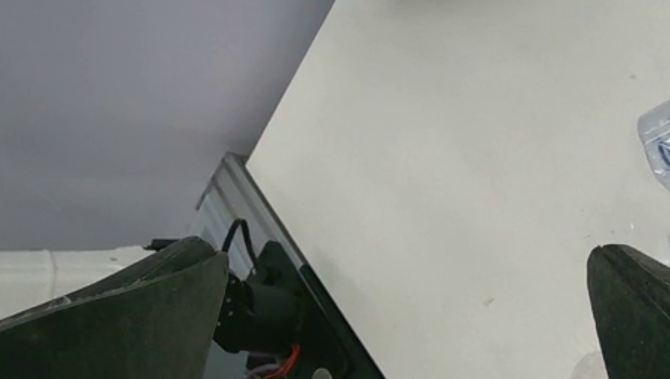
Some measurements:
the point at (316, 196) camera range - 68 cm
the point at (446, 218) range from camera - 52 cm
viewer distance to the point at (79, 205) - 82 cm
